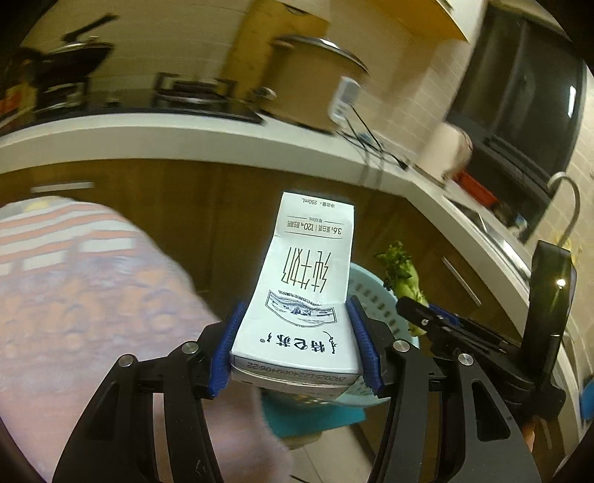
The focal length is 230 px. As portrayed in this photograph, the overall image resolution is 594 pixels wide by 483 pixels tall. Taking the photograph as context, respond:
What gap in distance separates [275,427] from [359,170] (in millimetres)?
554

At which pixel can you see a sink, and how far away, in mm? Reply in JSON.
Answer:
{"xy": [480, 221], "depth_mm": 650}

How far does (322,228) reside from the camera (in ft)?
0.475

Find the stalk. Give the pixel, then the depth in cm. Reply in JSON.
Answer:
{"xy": [402, 271], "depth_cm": 19.5}

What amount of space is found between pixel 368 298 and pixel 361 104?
924 mm

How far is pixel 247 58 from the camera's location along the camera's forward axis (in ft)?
1.883

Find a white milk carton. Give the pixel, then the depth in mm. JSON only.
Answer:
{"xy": [304, 293], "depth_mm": 128}

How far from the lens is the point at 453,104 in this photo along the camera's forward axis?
2.787 feet

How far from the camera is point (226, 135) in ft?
0.956

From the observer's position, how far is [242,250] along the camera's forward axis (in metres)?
0.486

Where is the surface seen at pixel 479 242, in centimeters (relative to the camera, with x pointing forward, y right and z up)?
(36.8, 38.6, 0.8)

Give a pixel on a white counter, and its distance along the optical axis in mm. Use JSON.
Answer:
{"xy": [185, 137], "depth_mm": 266}

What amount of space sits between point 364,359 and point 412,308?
0.384 feet

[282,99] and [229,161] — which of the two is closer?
[229,161]

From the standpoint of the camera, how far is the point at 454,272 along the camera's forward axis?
16.53 inches

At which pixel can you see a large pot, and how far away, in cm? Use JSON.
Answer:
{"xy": [307, 74], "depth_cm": 40.8}

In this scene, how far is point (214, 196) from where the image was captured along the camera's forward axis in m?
0.369

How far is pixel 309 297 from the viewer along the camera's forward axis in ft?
0.415

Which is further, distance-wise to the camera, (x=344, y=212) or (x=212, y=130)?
(x=212, y=130)

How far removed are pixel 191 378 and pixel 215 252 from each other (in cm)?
42.1

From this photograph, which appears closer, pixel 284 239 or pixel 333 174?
pixel 284 239

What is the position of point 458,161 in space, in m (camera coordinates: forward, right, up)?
(0.610, 0.564, 0.297)

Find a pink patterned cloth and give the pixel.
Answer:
(74,297)
